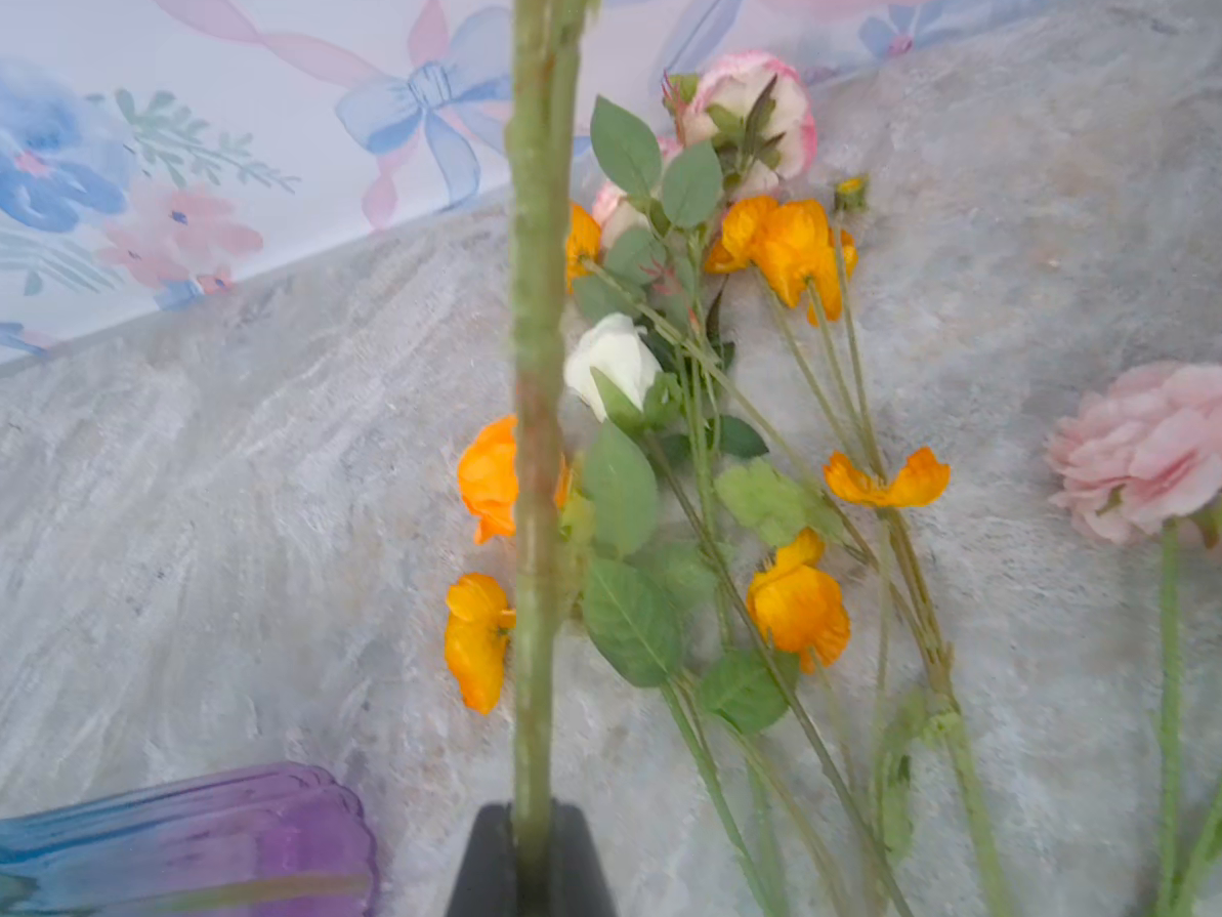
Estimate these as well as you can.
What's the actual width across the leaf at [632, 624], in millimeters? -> Around 40 millimeters across.
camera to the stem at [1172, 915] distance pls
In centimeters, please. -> Looks like 23.4 centimeters.
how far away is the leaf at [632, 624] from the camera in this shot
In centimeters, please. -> Around 31.8 centimeters.
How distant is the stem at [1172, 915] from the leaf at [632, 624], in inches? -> Roughly 8.0 inches.
